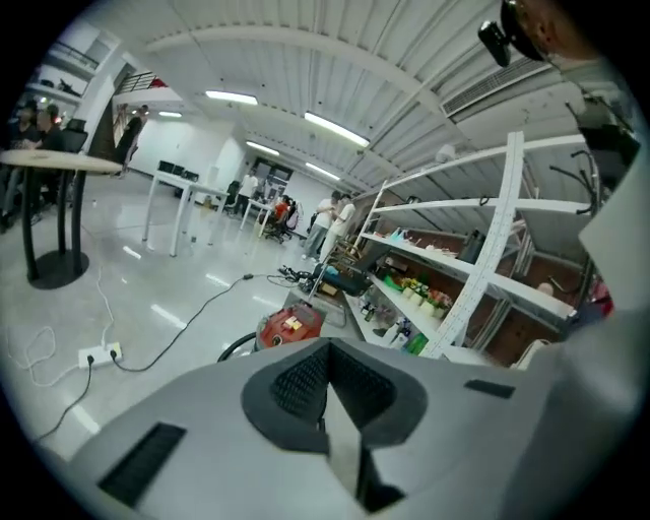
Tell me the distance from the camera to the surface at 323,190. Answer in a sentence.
The distance from the camera to the surface at 323,190 is 5.96 metres.

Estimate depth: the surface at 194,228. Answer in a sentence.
Seen from the camera, the surface at 194,228 lies at a depth of 2.19 metres.

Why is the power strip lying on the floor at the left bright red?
It's white, not red.

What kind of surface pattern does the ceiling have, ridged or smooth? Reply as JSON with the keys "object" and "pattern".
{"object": "ceiling", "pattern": "ridged"}

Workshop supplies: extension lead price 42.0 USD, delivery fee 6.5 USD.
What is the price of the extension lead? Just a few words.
42.0 USD

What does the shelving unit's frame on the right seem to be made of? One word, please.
Metal

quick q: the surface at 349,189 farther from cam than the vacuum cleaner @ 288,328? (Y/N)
Y.

